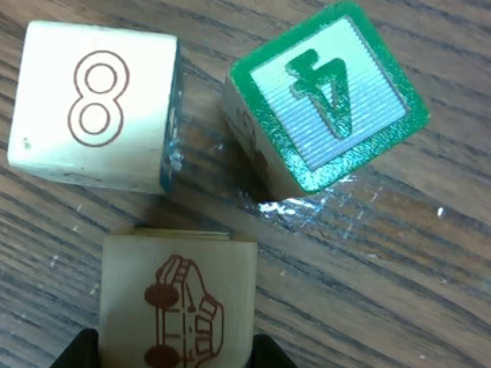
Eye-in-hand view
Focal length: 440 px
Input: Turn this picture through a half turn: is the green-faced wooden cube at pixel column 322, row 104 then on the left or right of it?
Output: left
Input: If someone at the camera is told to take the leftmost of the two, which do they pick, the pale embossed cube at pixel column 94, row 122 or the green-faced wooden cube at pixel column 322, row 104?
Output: the pale embossed cube
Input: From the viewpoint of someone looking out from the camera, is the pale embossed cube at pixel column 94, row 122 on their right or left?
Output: left
